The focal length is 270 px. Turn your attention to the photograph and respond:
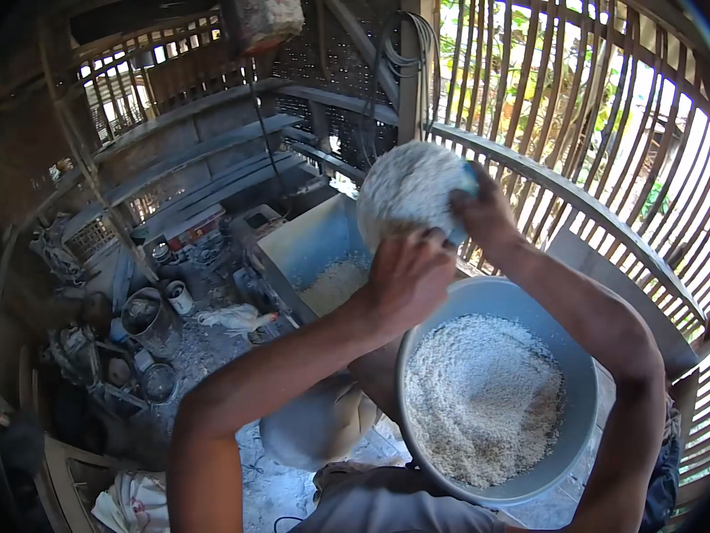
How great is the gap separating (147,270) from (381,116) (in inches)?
61.19

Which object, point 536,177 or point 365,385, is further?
point 536,177

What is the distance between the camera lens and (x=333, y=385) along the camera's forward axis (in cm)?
73.0

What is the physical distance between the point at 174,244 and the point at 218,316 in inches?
25.75

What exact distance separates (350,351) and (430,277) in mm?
101

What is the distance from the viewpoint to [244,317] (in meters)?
1.261

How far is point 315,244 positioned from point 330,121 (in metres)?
1.119

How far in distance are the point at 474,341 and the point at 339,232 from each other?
39.1cm

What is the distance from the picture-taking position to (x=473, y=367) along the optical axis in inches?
20.92

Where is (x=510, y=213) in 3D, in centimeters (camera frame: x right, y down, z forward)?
(17.1, -5.8, 26.0)

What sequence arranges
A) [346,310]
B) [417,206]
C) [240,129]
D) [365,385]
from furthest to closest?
[240,129], [365,385], [417,206], [346,310]

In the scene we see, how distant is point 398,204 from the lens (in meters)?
0.319

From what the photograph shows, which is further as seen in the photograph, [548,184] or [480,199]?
[548,184]

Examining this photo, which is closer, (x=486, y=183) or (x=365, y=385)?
(x=486, y=183)

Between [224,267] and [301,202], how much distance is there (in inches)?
34.22

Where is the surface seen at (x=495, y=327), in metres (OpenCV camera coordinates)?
(0.325, 0.142, 0.558)

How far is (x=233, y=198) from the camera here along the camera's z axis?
2306 millimetres

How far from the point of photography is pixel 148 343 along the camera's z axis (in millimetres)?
1190

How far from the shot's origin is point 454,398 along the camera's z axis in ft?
1.546

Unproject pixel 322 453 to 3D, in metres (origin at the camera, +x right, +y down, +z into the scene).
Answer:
(-0.109, 0.646, 0.776)

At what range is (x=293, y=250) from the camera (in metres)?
0.545

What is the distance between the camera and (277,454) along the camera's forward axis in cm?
86.2

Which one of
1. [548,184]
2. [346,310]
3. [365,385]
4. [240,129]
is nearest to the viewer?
[346,310]
